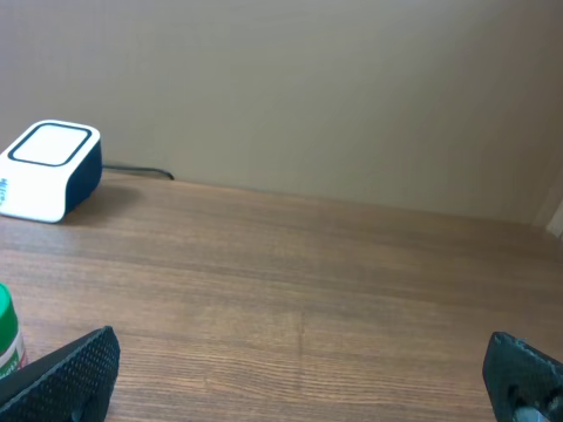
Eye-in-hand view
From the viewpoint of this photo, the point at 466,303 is 0.441m away.
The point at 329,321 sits 0.379m from the camera.
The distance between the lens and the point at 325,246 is 0.509m.
